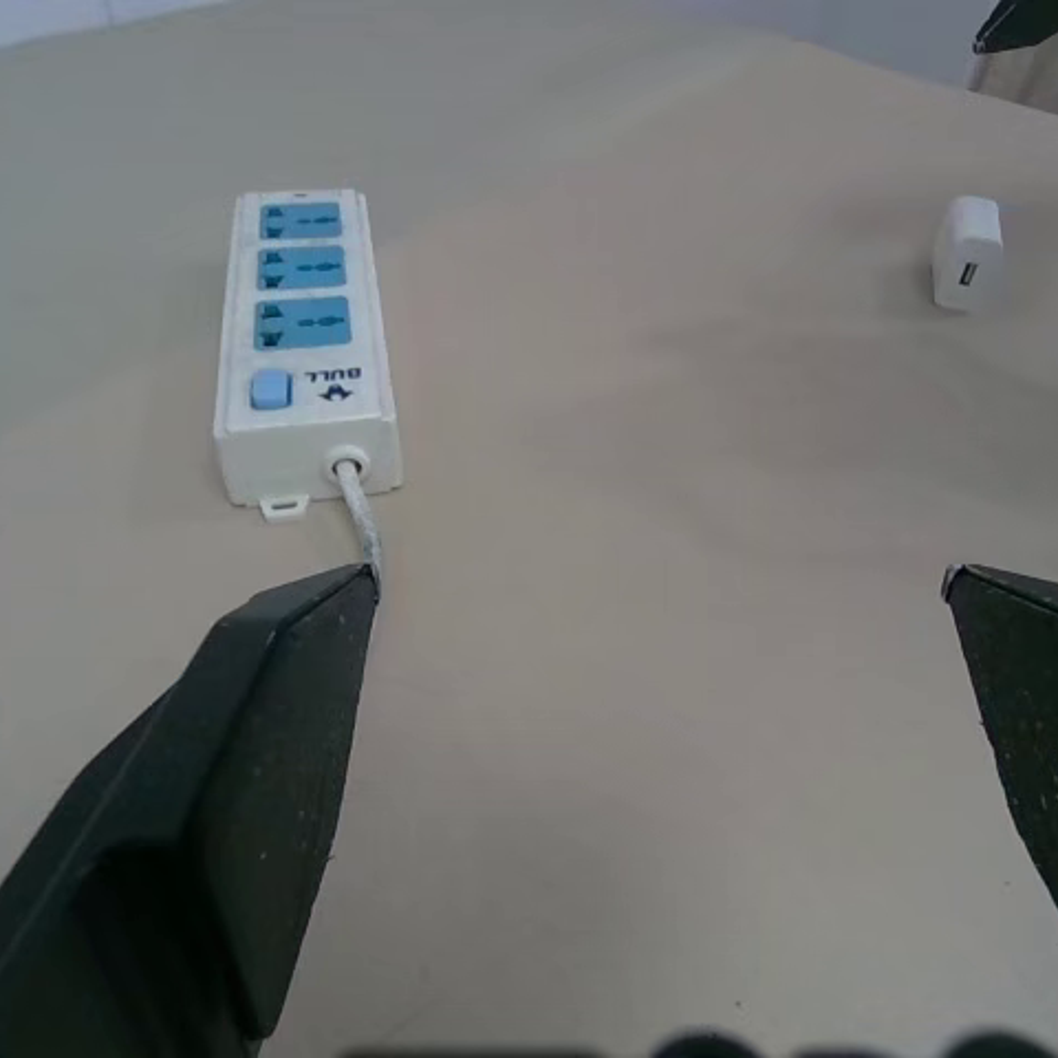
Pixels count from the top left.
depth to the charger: 0.395 metres
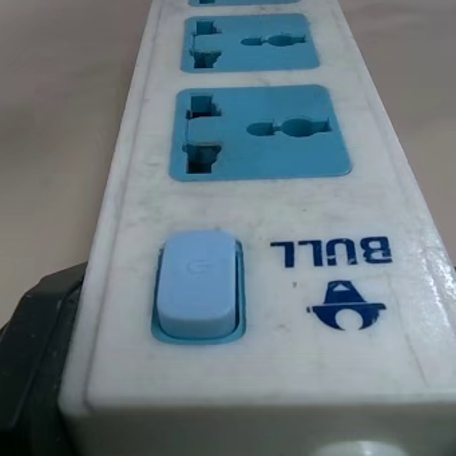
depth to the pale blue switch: 0.071 metres
